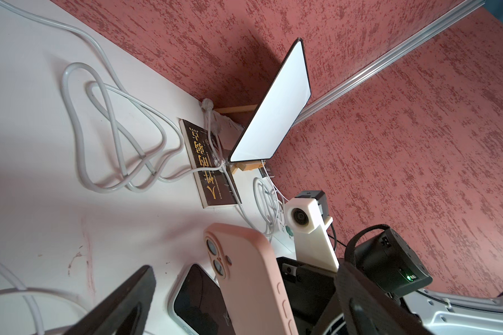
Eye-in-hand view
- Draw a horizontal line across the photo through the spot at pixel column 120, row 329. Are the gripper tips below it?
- No.
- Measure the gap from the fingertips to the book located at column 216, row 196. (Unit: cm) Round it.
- 33 cm.
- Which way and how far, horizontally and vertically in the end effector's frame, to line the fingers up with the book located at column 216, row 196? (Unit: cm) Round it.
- 6 cm left, 16 cm down.
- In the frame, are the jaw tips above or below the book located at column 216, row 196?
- Below.
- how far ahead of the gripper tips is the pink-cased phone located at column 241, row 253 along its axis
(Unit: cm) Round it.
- 3 cm.
